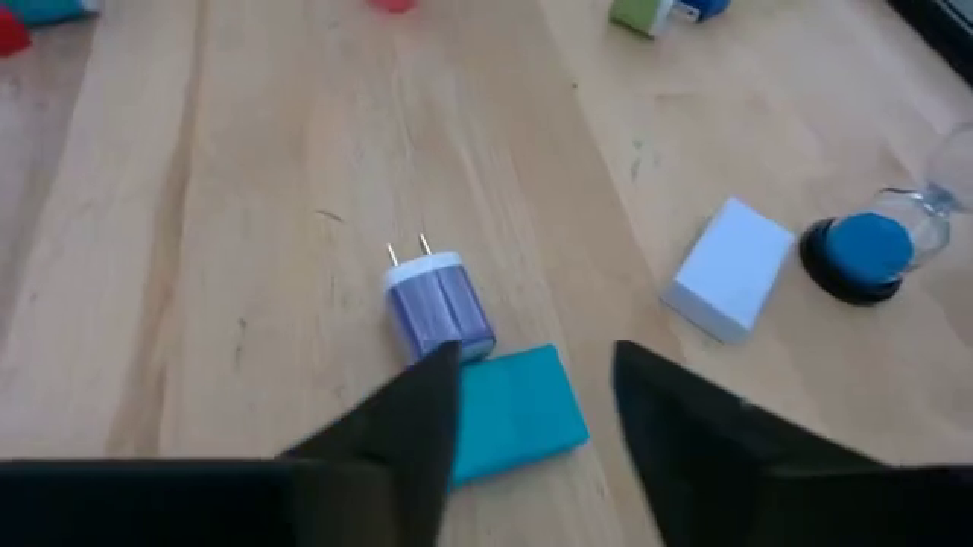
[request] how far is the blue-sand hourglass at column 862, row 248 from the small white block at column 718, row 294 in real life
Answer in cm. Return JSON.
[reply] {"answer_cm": 7.8}
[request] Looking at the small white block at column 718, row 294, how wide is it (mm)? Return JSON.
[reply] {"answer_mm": 35}
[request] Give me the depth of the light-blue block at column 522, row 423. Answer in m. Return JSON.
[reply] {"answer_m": 0.157}
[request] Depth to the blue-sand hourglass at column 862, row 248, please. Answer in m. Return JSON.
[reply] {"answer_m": 0.216}
